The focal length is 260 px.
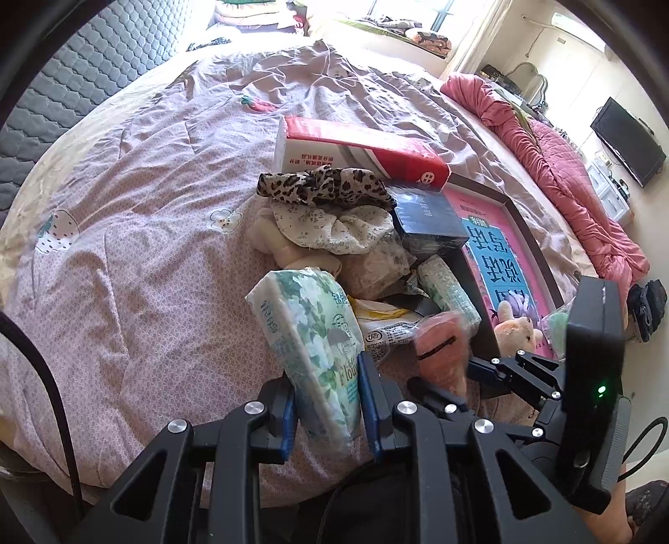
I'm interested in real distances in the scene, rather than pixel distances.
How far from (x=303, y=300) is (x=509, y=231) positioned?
16.69 inches

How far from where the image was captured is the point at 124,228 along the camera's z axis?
0.588 ft

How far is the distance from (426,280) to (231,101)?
418 mm

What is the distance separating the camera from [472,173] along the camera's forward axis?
40.9 centimetres

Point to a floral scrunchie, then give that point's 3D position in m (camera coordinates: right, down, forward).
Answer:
(335, 227), at (0.002, -0.043, 0.166)

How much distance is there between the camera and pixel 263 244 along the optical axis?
0.189 metres

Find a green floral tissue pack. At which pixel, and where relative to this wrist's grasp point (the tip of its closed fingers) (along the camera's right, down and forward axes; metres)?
(309,334), offset (-0.008, -0.019, -0.038)

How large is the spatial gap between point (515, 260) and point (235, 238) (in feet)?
1.259

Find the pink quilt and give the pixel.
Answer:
[564,175]

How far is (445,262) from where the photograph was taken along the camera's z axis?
9.40 inches

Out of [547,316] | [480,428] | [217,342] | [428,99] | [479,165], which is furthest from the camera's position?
[428,99]

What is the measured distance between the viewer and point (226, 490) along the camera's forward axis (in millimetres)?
44

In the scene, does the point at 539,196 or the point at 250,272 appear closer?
the point at 250,272

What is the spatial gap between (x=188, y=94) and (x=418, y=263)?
0.499 m

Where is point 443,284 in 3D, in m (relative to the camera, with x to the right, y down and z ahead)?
(0.096, -0.007, 0.206)

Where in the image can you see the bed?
(125,251)

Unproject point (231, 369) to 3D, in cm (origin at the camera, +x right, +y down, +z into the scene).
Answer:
(-6.9, 5.3, 16.2)

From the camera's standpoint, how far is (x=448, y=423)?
71mm

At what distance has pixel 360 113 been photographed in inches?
16.36

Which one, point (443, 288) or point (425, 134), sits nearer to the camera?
point (443, 288)

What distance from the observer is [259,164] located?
0.884 ft

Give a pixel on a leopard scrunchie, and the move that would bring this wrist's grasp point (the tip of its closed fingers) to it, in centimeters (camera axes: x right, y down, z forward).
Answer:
(321, 188), offset (-0.7, -10.6, 3.5)
